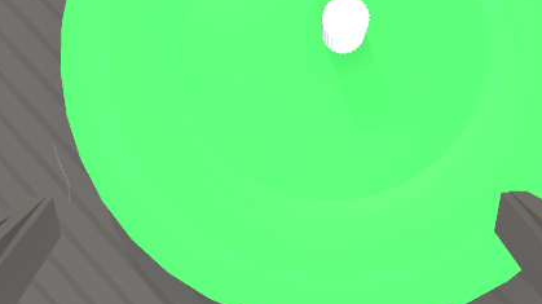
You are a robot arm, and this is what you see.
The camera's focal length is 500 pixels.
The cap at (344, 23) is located 94 millimeters from the end effector's fingertips.
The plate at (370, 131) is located 96 millimeters from the end effector's fingertips.
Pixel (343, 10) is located 97 millimeters from the end effector's fingertips.
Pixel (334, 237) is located 86 millimeters from the end effector's fingertips.
